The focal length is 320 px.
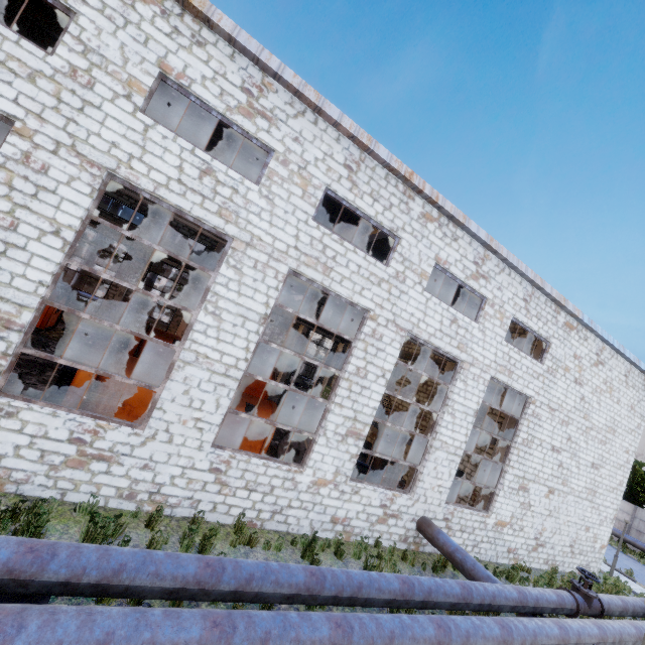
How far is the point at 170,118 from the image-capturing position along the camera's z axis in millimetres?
12688

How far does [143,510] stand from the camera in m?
7.71

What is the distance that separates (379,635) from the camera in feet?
17.5

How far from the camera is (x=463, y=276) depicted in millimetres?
11422

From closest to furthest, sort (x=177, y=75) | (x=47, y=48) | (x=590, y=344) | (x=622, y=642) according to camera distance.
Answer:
1. (x=177, y=75)
2. (x=622, y=642)
3. (x=47, y=48)
4. (x=590, y=344)

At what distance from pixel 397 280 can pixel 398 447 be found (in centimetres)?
1329

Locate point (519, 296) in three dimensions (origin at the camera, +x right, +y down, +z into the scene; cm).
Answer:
(780, -102, 1277)

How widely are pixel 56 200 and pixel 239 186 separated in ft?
12.3

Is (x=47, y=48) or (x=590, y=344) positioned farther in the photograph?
(x=590, y=344)

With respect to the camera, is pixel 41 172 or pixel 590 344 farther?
pixel 590 344

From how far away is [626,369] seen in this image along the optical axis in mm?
16750

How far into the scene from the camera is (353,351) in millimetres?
9883

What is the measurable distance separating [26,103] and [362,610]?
12.9 metres

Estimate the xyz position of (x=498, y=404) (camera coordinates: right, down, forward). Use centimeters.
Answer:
(852, 398, 1562)

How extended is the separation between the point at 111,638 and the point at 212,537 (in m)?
4.09

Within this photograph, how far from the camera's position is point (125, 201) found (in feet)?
73.6

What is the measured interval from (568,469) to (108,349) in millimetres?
20030

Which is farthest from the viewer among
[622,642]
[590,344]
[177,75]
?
[590,344]

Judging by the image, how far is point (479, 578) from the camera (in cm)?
914

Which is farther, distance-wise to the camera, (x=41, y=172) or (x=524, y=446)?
(x=524, y=446)

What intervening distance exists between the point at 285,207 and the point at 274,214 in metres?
0.37

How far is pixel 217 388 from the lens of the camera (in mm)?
8195

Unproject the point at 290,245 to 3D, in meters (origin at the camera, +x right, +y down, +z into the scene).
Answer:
(-0.86, -2.08, 8.70)
